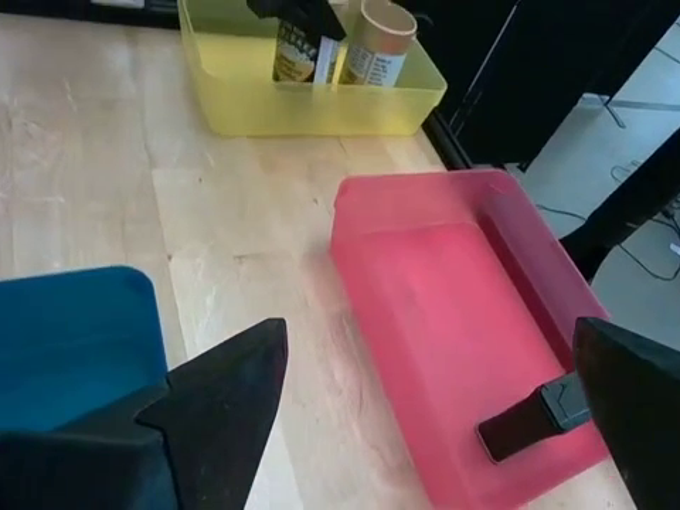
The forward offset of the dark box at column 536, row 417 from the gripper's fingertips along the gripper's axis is 14.3 cm.
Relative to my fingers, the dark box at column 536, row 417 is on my right.
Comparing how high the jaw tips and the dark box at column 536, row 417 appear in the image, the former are higher.
